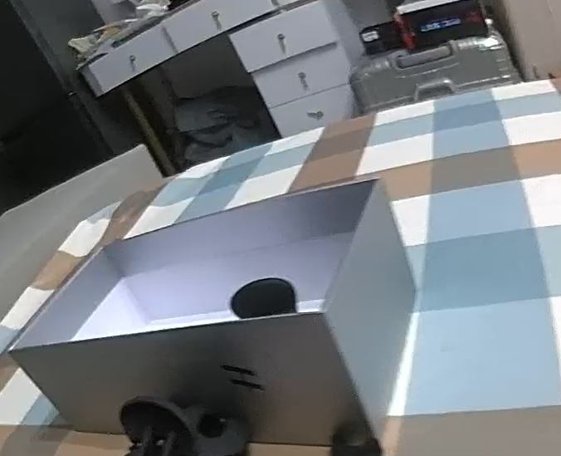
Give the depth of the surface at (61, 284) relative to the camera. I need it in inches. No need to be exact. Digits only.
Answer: 20
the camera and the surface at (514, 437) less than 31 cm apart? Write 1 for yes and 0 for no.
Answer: 1
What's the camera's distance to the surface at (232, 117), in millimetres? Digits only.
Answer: 2036
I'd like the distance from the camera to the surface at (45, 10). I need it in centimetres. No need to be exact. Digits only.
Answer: 187
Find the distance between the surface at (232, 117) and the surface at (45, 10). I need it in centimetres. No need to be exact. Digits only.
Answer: 93
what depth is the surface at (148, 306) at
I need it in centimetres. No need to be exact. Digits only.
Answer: 31
